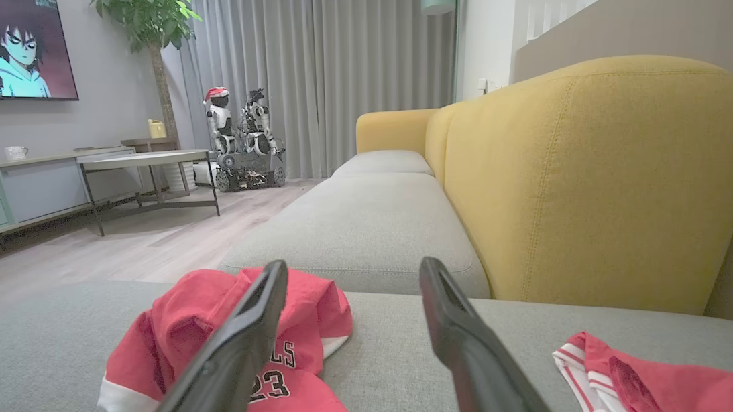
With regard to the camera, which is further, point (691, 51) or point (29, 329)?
point (691, 51)

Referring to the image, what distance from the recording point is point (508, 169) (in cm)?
59.4

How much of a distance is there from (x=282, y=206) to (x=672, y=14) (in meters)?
2.282

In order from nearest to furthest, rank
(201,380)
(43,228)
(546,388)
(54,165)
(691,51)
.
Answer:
(201,380)
(546,388)
(691,51)
(54,165)
(43,228)

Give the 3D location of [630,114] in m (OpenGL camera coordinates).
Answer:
(0.348, 0.120, -0.458)

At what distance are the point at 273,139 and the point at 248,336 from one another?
11.883 feet

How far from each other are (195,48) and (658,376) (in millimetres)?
4530

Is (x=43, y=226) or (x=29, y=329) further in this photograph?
(x=43, y=226)

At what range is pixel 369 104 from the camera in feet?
12.108

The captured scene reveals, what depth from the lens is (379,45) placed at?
3.563 meters

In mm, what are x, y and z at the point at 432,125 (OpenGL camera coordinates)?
(428, 517, -2247)

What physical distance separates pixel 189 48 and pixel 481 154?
4025 millimetres

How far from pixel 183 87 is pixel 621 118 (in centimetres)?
421.3

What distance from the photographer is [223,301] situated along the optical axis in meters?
0.229

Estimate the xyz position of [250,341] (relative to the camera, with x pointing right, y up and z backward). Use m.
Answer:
(-0.028, -0.032, -0.074)

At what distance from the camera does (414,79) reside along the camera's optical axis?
3.595m

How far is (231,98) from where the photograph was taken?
12.511 feet

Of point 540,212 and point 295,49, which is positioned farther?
point 295,49

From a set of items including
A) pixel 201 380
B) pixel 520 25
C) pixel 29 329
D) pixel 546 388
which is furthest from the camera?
pixel 520 25

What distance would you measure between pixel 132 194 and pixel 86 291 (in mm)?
2561

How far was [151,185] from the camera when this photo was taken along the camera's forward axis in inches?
109.40

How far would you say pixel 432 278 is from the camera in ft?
0.315

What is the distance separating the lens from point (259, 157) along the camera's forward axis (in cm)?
344.0
